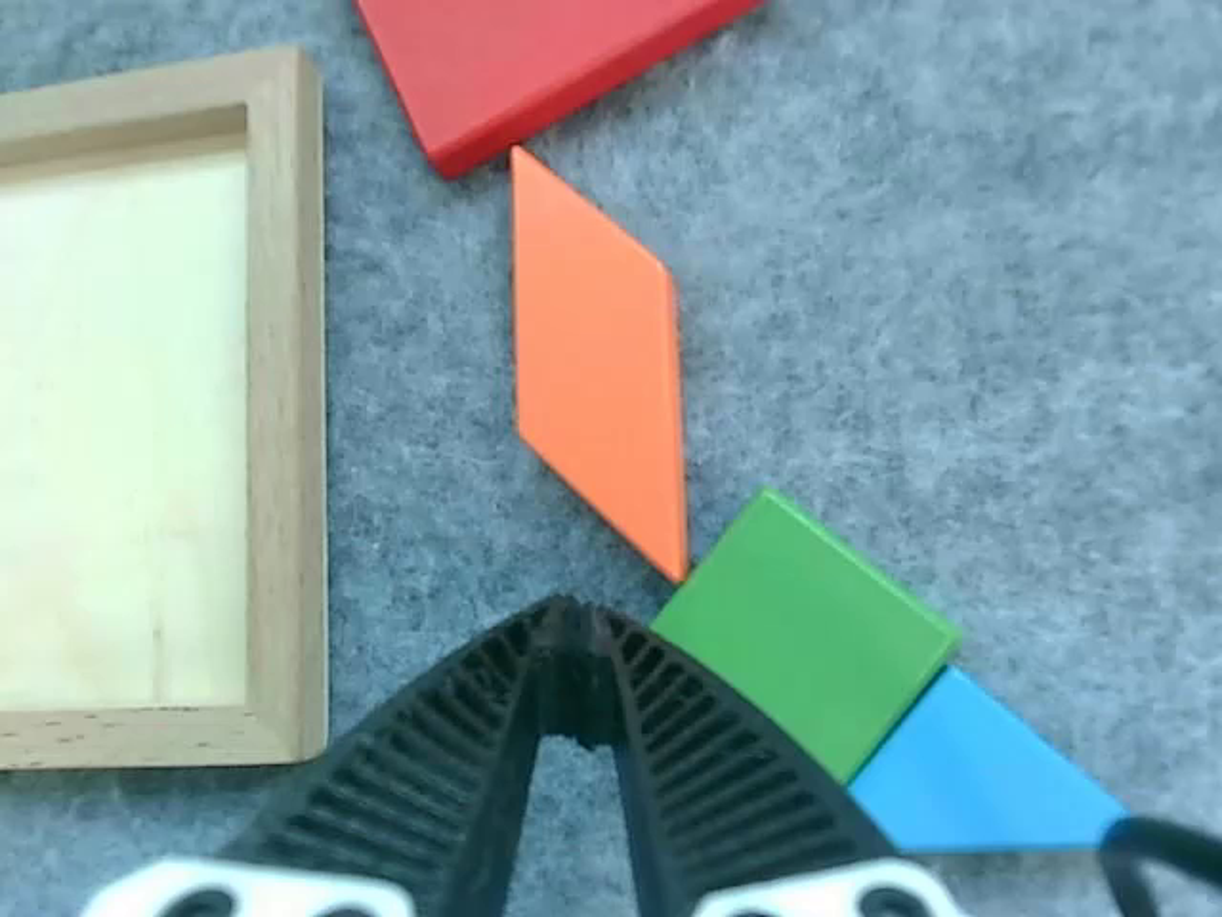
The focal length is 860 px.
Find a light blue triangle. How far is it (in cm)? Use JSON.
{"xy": [974, 774], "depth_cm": 11.7}
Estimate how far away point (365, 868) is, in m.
0.079
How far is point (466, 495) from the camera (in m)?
0.144
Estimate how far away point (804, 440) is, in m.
0.137
